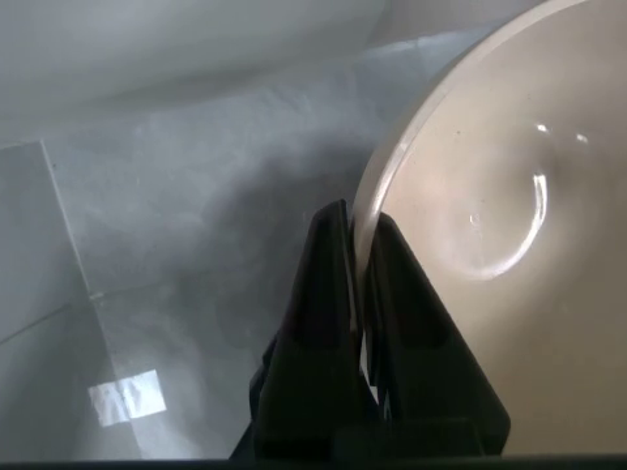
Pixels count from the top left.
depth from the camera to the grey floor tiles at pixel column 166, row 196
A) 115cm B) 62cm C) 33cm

B

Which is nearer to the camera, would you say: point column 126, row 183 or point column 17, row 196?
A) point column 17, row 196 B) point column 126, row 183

A

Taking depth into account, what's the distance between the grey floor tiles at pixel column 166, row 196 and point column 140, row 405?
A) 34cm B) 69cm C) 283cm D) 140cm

A

